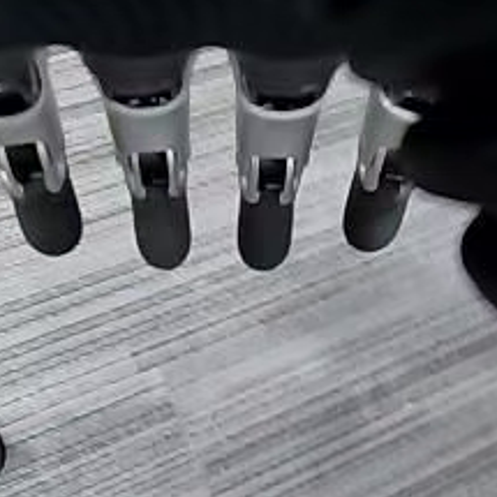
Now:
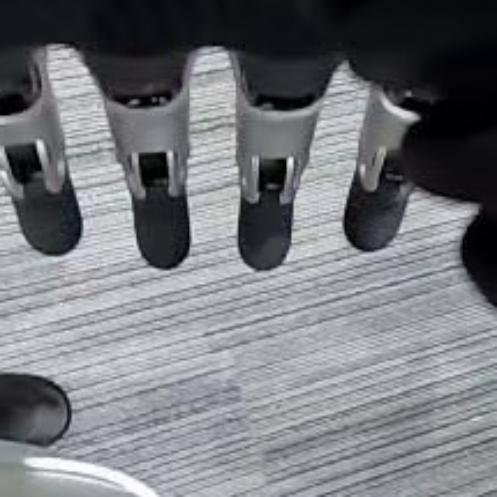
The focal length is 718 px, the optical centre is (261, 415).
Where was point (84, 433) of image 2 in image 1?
[21, 467]
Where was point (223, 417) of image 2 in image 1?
[160, 434]
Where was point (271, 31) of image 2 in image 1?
on the gripper
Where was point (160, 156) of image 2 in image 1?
on the gripper
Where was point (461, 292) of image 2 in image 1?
[377, 287]
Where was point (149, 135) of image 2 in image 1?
on the gripper
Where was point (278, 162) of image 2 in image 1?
on the gripper
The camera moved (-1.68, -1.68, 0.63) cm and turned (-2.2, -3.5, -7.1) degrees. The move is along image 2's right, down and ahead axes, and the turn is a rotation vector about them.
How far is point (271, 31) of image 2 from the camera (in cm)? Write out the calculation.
Match in image 1: it moves with the camera, so can't triangulate
Depth ≈ 8.1 cm
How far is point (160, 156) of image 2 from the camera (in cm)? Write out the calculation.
Match in image 1: it moves with the camera, so can't triangulate
Depth ≈ 16.8 cm
